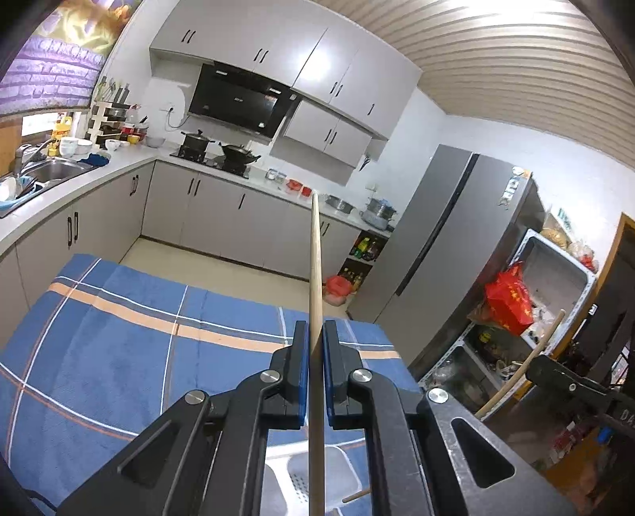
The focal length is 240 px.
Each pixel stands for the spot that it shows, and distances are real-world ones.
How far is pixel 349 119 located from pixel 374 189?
0.979 metres

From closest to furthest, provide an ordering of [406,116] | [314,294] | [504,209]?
1. [314,294]
2. [504,209]
3. [406,116]

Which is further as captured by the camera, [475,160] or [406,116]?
[406,116]

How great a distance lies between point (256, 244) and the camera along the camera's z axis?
6.991ft

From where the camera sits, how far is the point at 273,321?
515 millimetres

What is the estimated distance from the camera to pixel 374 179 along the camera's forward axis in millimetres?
2703

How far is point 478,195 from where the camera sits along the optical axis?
1292 mm

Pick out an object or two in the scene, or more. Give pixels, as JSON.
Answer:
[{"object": "pale chopstick", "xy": [316, 278]}, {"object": "holder", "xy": [302, 476]}]

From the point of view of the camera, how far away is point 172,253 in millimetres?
1827

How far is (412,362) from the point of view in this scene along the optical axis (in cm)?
148.1

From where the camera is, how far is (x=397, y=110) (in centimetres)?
198.3

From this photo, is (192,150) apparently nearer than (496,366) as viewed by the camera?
No

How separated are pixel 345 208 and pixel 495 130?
1.989m

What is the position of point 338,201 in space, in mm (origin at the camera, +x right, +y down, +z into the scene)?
(237, -667, 2513)

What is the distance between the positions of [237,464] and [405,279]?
6.041ft

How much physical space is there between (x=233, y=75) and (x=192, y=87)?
0.507 meters

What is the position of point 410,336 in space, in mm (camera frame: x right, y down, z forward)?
(654, 499, 1564)

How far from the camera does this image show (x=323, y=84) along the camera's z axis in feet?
5.571
